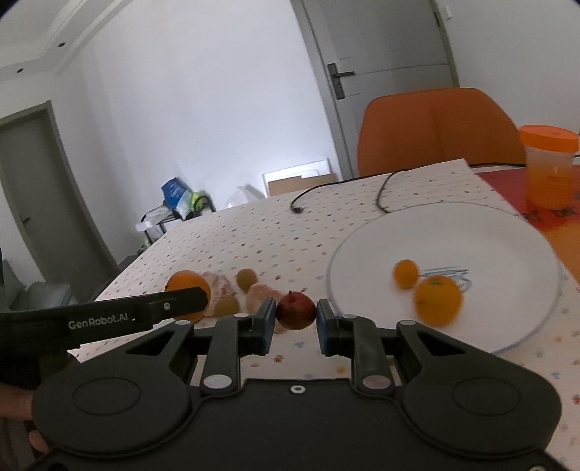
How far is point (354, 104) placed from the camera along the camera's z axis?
4.828 feet

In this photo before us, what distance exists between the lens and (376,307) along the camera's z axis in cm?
21.2

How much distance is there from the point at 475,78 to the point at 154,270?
162.3 cm

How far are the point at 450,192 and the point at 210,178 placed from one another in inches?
71.54

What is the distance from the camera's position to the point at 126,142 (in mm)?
1850

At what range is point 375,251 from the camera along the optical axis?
0.863 ft

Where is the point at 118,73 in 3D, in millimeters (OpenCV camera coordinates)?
(-1488, -1375, 1547)

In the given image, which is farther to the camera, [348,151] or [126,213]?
[126,213]

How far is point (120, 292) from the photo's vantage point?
398 mm

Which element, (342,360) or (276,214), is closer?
(342,360)

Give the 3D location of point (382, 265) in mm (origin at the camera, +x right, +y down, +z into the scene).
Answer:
(82, 24, 255)

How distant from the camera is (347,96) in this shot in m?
1.455

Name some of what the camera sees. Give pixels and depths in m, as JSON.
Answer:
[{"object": "white plate", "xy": [508, 239], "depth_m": 0.206}]

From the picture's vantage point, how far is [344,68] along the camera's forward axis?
53.75 inches

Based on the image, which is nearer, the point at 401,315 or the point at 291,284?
the point at 401,315

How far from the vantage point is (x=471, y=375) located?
0.168 feet

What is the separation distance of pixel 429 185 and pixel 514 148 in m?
0.361

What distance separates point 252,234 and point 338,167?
1.385 metres
